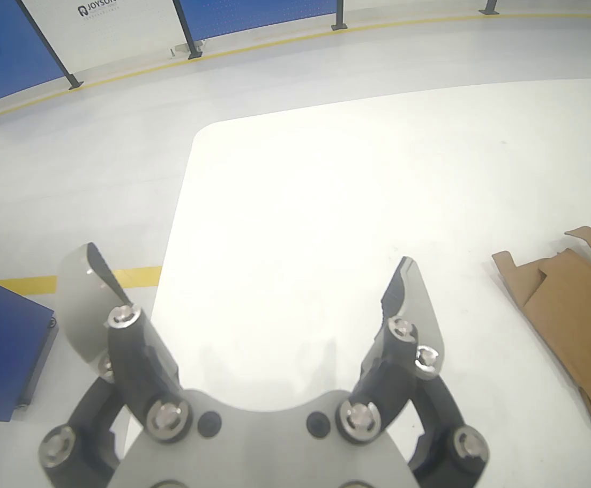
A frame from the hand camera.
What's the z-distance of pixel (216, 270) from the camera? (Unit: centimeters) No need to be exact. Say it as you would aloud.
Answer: thirty-two centimetres
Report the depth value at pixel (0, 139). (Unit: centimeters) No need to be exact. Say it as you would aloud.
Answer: two hundred fifteen centimetres
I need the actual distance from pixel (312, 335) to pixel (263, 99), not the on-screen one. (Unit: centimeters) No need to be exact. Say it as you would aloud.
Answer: two hundred three centimetres
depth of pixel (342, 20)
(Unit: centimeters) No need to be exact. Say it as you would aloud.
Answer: two hundred forty-three centimetres
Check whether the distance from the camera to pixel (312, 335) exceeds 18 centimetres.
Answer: yes
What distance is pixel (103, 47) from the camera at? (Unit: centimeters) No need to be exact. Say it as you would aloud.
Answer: two hundred forty-four centimetres
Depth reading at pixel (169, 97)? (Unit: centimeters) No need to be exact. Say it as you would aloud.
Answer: two hundred twelve centimetres
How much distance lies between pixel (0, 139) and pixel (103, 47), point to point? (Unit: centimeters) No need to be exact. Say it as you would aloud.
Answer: one hundred forty-five centimetres
